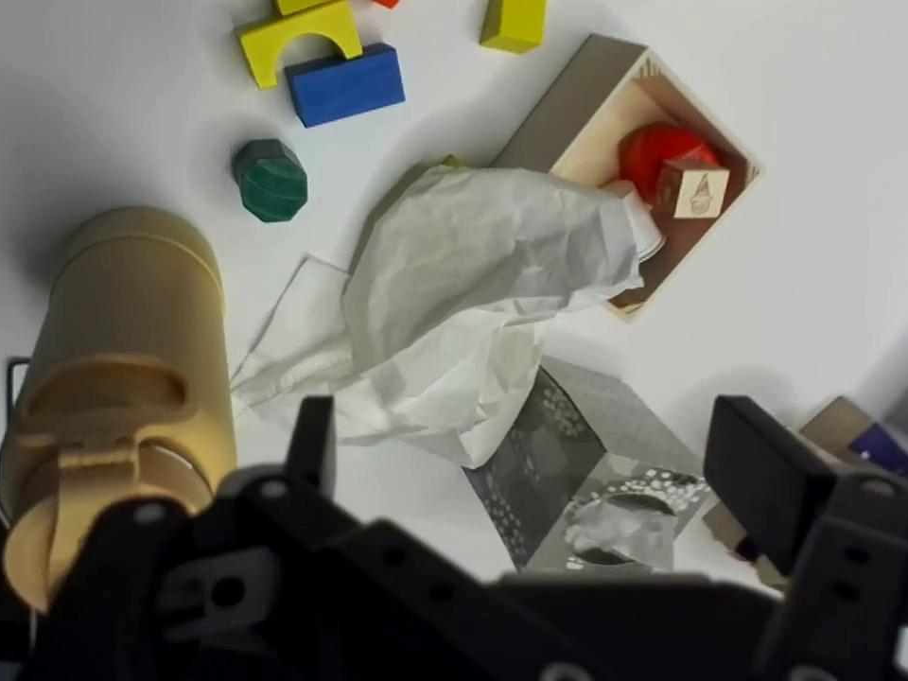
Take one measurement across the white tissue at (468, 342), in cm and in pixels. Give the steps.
Actual span ≈ 15.5 cm
Endpoints: (363, 249), (527, 394)
Apparent span = sqrt((527 - 363)^2 + (394 - 249)^2) = 219 px
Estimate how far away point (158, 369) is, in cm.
27.5
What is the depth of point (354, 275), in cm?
47.1
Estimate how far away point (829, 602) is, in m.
0.081
